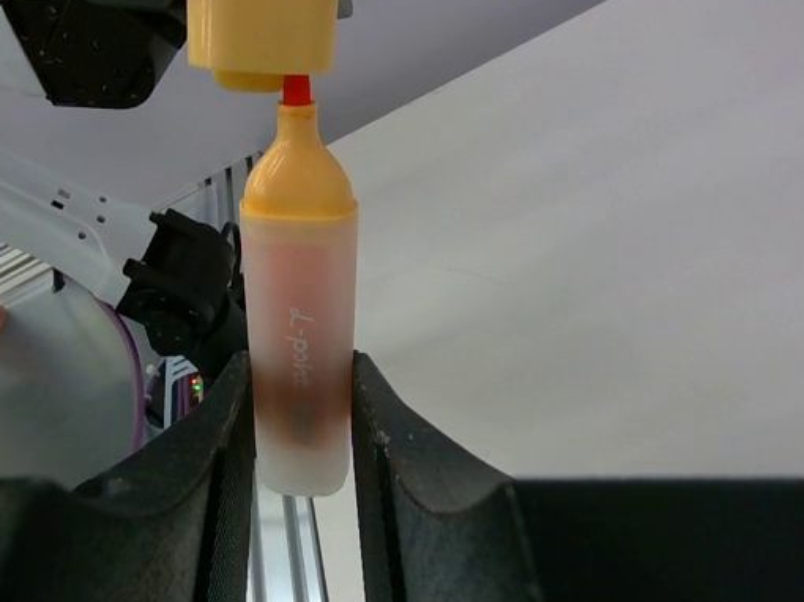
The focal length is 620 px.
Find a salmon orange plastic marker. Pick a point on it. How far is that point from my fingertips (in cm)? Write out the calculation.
Where the fingertips would meet: pixel (304, 372), depth ≈ 14.9 cm
Salmon orange plastic marker: pixel (300, 205), depth ≈ 11.5 cm
Ahead = object depth − fingertip depth = 11.5 − 14.9 = -3.4 cm
Right of the fingertips ≈ 0.0 cm
Down from the fingertips ≈ -3.6 cm
Total distance = √(ahead² + right² + down²) = √((-3.4)² + 0.0² + (-3.6)²) = 5.0 cm
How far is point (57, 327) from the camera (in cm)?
72.7
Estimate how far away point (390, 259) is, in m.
0.542
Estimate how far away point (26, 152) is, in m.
0.714
